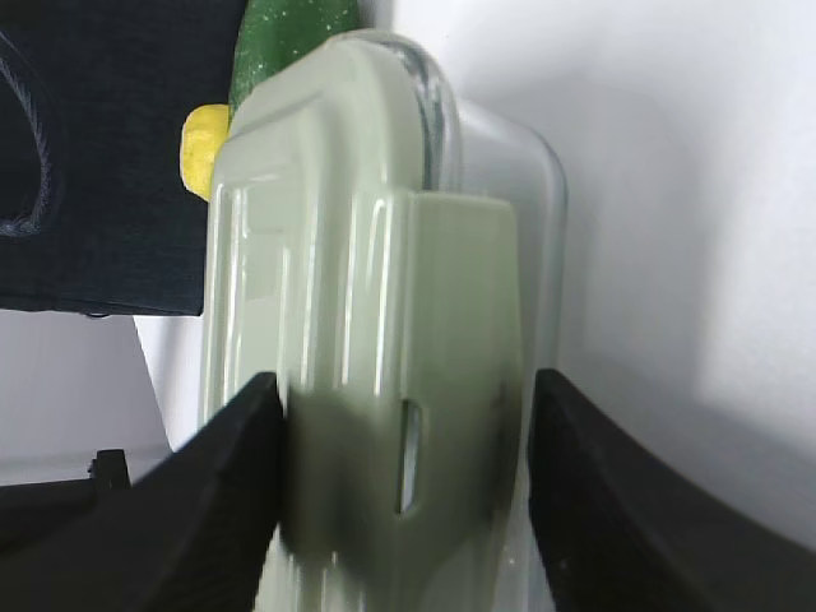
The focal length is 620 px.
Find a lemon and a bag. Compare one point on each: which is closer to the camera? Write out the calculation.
Lemon: pixel (200, 145), depth ≈ 27.5 cm
Bag: pixel (101, 153), depth ≈ 33.7 cm
Compare the depths: 27.5 < 33.7
Answer: lemon
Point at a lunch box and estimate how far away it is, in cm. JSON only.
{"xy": [343, 282], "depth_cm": 10.6}
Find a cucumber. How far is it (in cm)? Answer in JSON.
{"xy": [287, 31], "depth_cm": 21.2}
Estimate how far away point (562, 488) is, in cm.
9.6
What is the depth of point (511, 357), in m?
0.106
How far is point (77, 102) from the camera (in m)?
0.321
